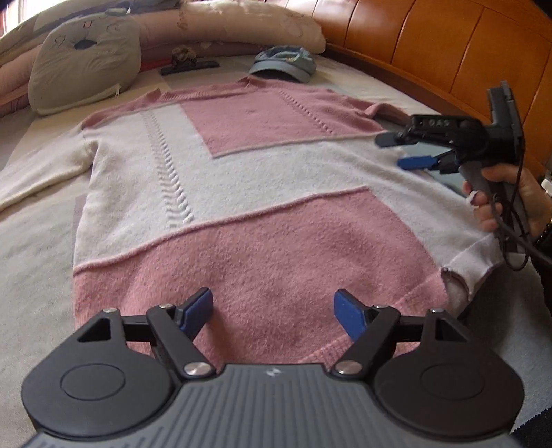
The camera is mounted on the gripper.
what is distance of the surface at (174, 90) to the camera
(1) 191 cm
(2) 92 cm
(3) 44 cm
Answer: (3) 44 cm
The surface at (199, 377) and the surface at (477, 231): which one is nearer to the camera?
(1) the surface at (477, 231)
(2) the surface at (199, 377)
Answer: (2) the surface at (199, 377)
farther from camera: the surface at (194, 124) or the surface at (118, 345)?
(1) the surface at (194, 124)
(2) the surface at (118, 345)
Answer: (1) the surface at (194, 124)
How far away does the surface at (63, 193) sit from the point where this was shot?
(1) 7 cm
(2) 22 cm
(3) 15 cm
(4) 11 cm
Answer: (2) 22 cm
